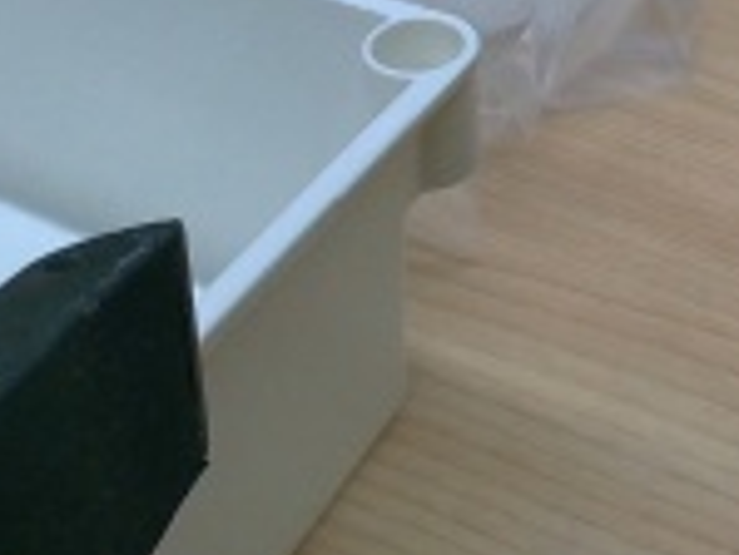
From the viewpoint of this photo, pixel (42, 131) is 0.26m away.
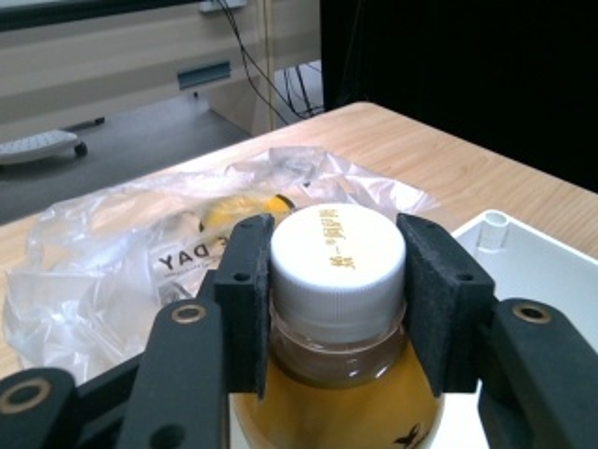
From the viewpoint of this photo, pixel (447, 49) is 1.42m away.
